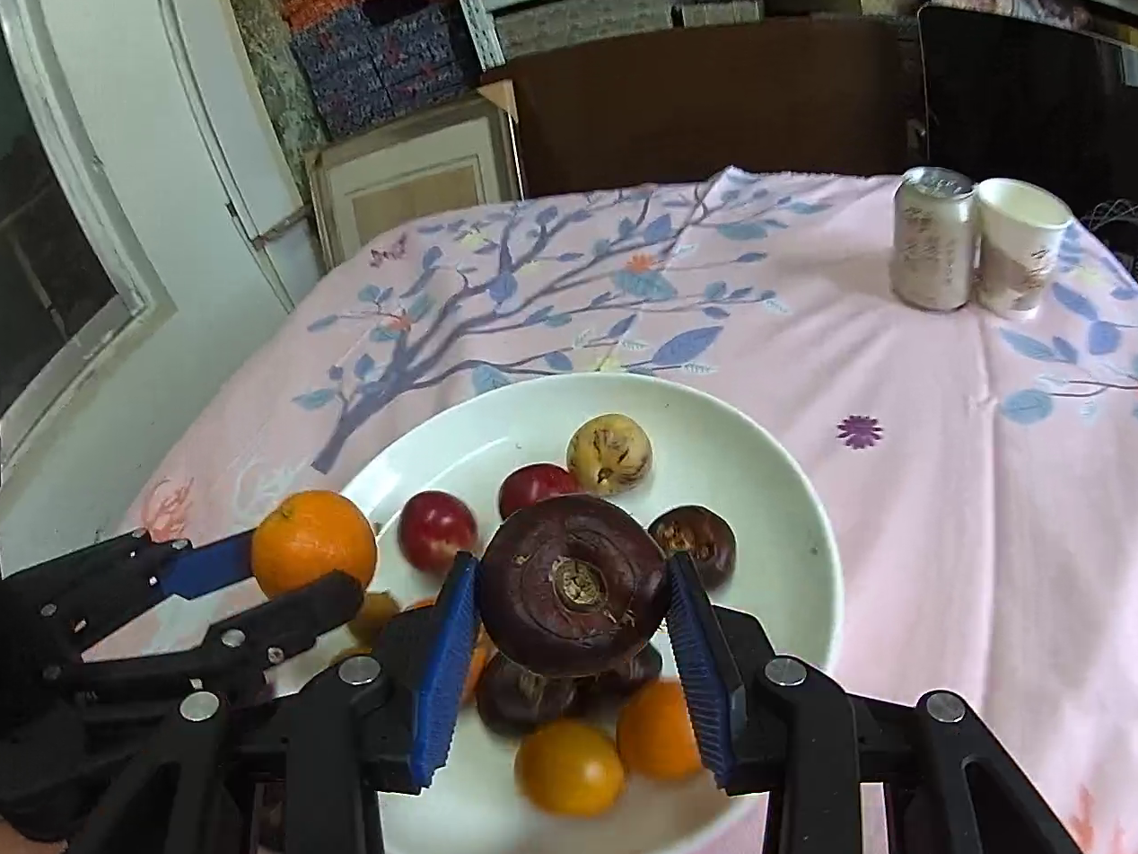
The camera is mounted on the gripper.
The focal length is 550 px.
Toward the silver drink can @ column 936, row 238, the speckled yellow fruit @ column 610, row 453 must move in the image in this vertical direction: up.
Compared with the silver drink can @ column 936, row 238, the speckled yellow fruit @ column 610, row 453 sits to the left in the photo.
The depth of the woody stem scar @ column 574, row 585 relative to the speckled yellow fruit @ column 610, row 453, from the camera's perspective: closer.
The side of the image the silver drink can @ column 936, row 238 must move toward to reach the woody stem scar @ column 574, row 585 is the left.
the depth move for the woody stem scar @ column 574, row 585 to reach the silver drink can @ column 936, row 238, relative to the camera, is farther
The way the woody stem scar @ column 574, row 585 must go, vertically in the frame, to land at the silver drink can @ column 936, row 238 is up.
